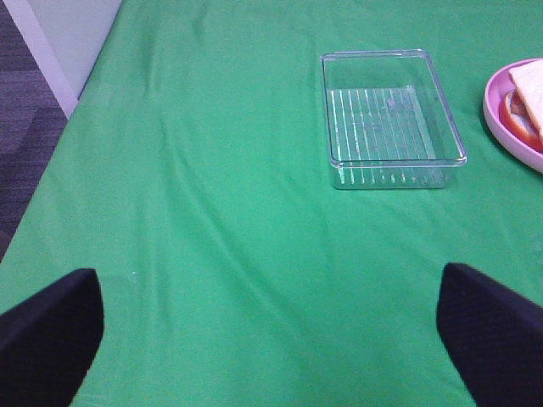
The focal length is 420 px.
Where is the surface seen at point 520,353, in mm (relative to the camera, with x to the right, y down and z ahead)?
(52, 35, 87)

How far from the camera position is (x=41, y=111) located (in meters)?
1.77

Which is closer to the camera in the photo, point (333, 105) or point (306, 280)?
point (306, 280)

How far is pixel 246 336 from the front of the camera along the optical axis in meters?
0.35

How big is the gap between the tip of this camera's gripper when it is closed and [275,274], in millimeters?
275

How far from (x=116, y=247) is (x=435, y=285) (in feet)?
1.00

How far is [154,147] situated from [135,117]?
0.211ft

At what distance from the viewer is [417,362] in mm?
338

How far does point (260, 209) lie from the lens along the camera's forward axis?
1.440ft

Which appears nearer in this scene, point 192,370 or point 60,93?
point 192,370

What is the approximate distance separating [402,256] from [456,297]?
0.30 m

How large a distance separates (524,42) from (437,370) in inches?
20.18

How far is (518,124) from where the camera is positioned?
0.47 metres

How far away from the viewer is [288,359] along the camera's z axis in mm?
343

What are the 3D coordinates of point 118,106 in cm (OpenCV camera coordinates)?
(-20.0, -10.4, 55.6)

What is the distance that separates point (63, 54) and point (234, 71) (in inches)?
8.84

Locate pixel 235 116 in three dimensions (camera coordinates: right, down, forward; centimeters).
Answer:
(-4.4, -8.8, 53.6)

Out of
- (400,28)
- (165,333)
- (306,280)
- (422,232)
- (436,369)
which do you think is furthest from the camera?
(400,28)

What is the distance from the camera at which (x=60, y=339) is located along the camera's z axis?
98 mm

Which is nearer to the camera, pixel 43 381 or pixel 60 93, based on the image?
pixel 43 381

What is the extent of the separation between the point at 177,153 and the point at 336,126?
19.5 centimetres

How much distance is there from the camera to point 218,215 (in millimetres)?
435

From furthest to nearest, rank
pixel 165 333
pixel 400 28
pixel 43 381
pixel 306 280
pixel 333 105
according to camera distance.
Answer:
pixel 400 28, pixel 333 105, pixel 306 280, pixel 165 333, pixel 43 381

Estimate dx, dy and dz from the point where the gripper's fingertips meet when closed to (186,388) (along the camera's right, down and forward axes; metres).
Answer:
(-0.066, 0.128, 0.211)

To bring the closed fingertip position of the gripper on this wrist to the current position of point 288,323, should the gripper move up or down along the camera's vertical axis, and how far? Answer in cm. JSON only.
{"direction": "down", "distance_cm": 8.7}

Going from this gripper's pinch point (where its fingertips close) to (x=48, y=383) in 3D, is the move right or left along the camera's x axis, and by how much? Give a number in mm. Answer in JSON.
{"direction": "left", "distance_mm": 49}

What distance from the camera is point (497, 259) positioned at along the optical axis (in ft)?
1.29
